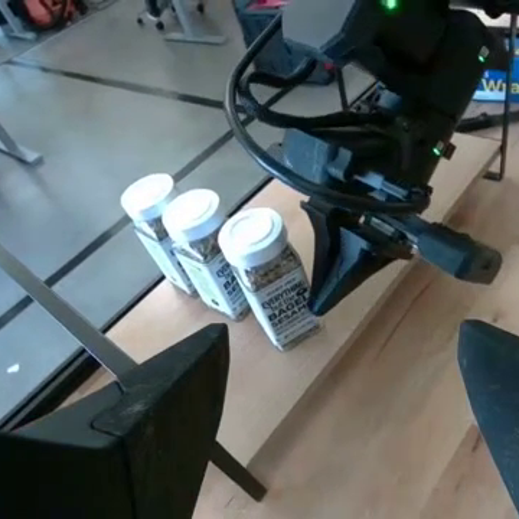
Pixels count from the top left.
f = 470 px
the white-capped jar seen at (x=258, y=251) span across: 4.2 centimetres
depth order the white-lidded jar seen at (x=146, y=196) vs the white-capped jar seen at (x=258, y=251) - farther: the white-lidded jar
